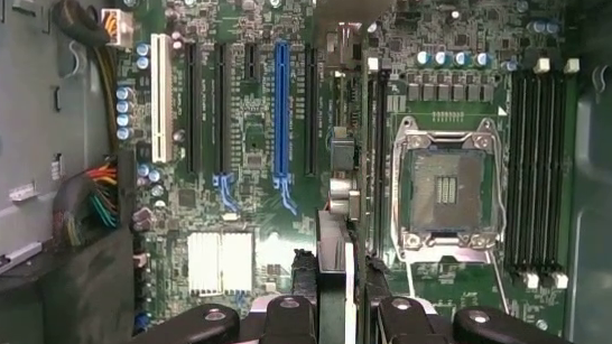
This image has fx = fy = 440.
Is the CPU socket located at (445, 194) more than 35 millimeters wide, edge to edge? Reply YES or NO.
YES
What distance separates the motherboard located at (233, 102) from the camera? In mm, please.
307 millimeters
